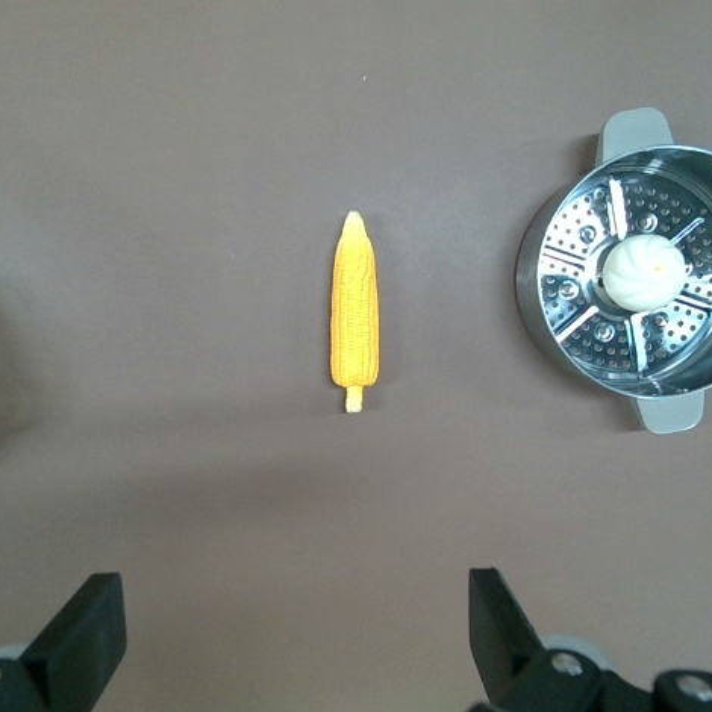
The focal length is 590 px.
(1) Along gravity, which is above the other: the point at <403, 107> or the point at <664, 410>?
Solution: point at <664, 410>
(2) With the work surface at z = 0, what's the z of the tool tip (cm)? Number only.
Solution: 47.5
